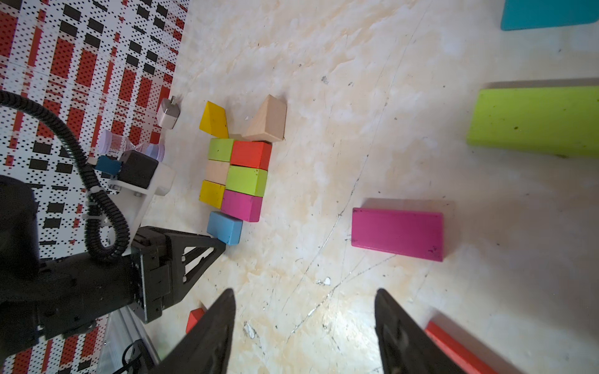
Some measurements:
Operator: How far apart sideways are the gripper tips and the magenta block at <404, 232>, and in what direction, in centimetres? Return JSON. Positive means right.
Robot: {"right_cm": 6.9}
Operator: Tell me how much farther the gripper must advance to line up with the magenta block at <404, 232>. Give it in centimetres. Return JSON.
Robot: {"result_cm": 5.1}
